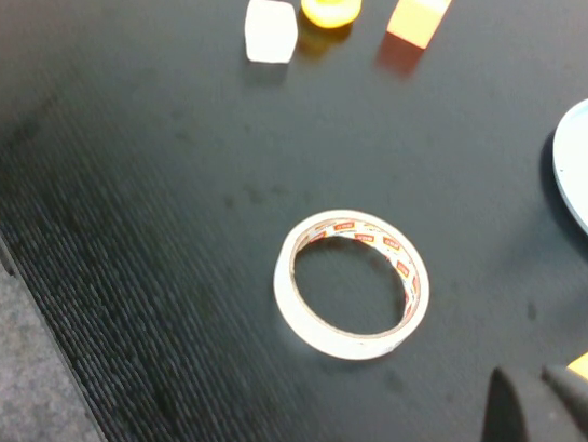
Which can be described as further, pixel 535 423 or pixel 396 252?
pixel 396 252

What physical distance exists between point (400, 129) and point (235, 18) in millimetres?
139

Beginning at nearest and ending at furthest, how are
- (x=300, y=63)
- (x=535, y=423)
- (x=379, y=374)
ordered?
1. (x=535, y=423)
2. (x=379, y=374)
3. (x=300, y=63)

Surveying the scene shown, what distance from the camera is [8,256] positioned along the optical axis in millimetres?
333

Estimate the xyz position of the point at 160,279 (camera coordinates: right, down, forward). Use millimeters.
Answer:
(-71, 31, 343)

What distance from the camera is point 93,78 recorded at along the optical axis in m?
0.404

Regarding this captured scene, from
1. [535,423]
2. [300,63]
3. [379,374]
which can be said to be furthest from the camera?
[300,63]

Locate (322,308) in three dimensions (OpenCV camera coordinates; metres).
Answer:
(0.015, 0.047, 0.352)

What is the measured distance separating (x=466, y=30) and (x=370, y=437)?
322 millimetres

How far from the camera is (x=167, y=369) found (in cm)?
31.9

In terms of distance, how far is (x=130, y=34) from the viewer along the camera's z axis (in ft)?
1.408

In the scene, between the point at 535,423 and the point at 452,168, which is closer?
the point at 535,423

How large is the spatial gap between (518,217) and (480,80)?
0.116 m

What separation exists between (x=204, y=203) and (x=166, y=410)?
12.0 centimetres

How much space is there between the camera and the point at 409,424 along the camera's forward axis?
32.9cm

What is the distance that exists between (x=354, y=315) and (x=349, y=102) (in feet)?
0.512

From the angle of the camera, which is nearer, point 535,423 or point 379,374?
point 535,423

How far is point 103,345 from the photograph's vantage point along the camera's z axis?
1.045 ft

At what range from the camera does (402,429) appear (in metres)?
0.327

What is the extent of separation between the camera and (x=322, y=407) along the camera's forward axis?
12.78 inches

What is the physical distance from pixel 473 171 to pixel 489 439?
333mm

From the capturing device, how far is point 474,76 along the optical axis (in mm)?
479

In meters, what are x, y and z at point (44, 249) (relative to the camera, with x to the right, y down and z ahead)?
(-0.131, 0.015, 0.339)
